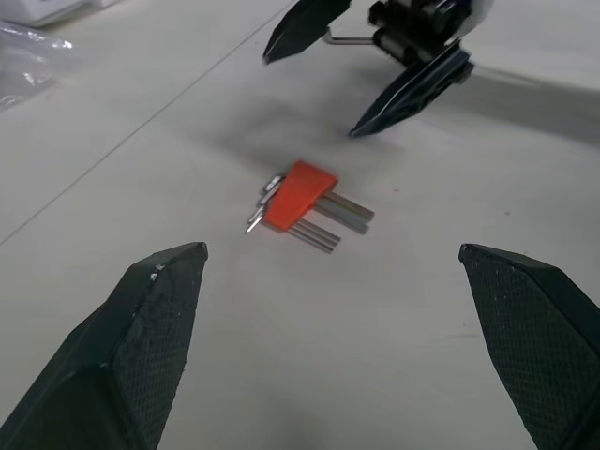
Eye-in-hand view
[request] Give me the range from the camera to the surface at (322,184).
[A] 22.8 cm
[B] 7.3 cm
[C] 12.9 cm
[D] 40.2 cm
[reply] [A]
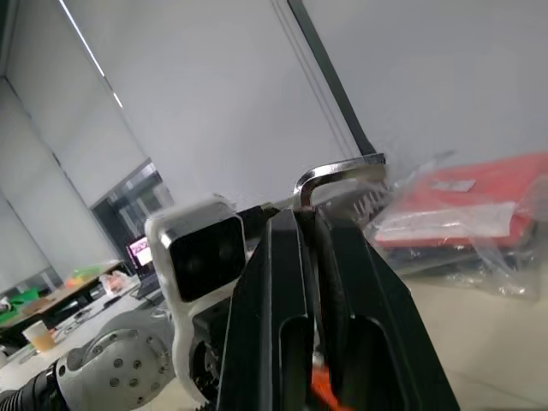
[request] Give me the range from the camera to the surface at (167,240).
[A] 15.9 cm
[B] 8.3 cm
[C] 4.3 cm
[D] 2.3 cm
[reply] [A]
